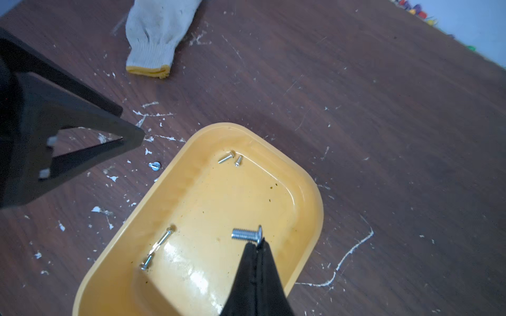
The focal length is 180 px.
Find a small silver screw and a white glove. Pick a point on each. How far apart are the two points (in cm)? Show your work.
Small silver screw: pixel (252, 237), depth ≈ 10.2 cm
White glove: pixel (159, 21), depth ≈ 28.9 cm
Gap in the image plane ≈ 29.1 cm
Depth gap = 28.9 - 10.2 = 18.7 cm
Total distance = sqrt(gap in the image plane^2 + depth gap^2) = sqrt(29.1^2 + 18.7^2) = 34.6 cm
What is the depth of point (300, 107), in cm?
27.0
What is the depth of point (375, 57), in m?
0.288
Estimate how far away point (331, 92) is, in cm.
27.5
